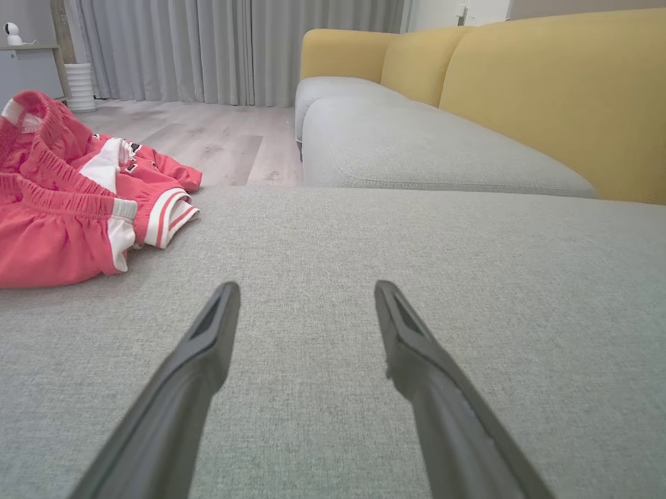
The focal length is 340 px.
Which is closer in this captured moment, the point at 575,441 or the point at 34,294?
the point at 575,441

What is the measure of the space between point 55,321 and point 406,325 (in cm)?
22.8

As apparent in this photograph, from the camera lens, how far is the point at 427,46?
5.886 feet

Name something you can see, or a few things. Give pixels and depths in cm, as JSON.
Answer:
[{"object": "garment", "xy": [41, 201], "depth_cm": 22.2}]

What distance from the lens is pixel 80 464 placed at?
13.6 centimetres

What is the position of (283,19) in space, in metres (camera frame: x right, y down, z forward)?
(-0.474, -2.200, 3.253)

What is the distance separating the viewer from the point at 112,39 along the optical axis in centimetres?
313.5

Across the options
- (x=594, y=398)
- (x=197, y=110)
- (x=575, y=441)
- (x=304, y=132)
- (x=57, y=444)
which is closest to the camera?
(x=57, y=444)

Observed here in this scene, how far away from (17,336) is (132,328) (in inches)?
2.76

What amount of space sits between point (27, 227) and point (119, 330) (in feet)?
0.35

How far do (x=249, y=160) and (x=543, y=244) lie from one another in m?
1.71

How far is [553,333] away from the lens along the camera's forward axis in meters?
0.23

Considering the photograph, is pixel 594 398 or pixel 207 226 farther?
pixel 207 226

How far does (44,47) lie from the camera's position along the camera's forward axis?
2075 mm

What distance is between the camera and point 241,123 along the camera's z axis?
2690mm

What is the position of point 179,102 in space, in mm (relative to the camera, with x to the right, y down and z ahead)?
(-1585, -1529, 3420)

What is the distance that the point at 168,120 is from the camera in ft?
8.66

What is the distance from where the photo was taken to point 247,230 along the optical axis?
1.026 ft
